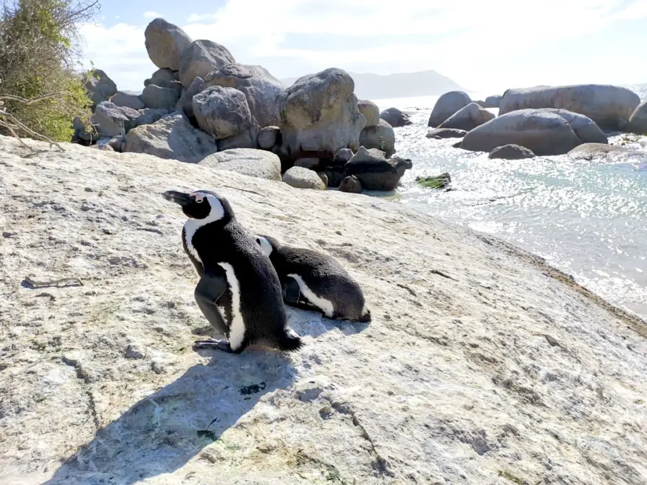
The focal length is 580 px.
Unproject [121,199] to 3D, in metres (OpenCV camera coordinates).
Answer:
(-1.73, -0.37, 5.00)

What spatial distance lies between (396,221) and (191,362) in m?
4.32

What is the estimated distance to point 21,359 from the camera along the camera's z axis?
119 inches

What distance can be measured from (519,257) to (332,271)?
431cm

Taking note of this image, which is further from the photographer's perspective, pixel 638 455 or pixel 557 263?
pixel 557 263

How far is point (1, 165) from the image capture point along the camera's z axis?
5.09 meters

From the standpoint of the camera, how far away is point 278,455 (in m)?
2.51

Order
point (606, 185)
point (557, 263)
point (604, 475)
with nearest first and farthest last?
point (604, 475) < point (557, 263) < point (606, 185)

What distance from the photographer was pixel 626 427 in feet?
12.4

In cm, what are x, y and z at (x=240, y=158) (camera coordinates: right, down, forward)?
(-175, -177, 1227)

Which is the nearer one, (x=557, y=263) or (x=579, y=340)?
(x=579, y=340)

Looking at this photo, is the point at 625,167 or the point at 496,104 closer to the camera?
the point at 625,167

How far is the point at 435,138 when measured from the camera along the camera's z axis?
31156 mm

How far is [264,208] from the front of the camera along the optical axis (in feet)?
19.5

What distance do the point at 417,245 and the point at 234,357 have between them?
3.48 metres

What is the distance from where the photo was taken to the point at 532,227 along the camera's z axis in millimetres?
13594

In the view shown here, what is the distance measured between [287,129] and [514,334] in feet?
50.6

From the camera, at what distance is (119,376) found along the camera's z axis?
2.91 meters

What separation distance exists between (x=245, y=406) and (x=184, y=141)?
14881mm

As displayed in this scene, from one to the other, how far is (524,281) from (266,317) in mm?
3902

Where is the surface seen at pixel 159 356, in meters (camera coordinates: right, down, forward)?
(-0.88, 0.61, 3.11)

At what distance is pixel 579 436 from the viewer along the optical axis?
136 inches

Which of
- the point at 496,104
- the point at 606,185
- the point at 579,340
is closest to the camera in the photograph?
the point at 579,340
